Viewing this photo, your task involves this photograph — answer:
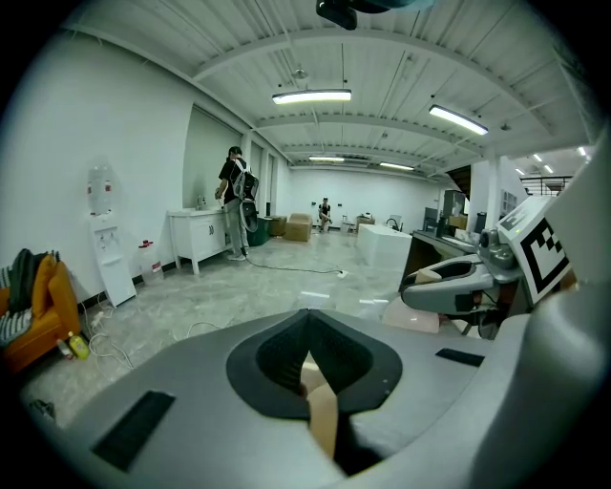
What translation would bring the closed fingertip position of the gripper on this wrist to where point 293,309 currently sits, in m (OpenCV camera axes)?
(-0.123, 0.593, 1.117)

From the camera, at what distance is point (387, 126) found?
2.31 metres

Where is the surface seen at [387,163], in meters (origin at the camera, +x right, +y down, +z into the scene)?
(2.702, -2.522, 4.114)

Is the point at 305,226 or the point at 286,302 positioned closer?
the point at 286,302

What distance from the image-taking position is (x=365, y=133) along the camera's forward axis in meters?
3.09

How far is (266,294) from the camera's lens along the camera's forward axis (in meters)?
1.41

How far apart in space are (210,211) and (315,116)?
2599 mm

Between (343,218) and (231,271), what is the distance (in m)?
4.27

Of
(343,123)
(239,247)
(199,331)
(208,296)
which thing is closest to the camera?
(199,331)

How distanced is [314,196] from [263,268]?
405.8 cm

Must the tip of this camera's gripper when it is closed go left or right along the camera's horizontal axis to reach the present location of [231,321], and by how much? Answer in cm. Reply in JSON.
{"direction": "left", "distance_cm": 61.1}

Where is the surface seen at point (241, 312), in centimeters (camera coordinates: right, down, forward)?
(-56.4, 64.0, 110.4)

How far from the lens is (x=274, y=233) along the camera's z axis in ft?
12.90

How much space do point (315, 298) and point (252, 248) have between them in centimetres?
190.2

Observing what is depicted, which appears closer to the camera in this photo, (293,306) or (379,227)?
(293,306)

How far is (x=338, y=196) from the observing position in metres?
5.19

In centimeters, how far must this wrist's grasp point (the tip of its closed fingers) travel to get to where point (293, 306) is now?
130.8

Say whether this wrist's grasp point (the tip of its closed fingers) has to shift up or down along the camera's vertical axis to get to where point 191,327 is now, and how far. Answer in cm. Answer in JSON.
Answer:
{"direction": "down", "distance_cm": 63.1}

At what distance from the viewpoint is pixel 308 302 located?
1.35m

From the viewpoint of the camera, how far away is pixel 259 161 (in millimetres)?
3845

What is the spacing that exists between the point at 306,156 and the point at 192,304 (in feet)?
17.76

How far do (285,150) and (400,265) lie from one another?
4.73 m

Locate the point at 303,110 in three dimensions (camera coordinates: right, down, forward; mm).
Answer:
(-65, -2704, 2414)

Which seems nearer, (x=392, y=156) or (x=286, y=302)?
(x=286, y=302)

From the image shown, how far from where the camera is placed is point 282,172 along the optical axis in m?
5.01

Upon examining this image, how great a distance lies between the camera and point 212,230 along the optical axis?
1.84m

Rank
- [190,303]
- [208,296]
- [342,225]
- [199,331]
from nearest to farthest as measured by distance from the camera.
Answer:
[199,331], [190,303], [208,296], [342,225]
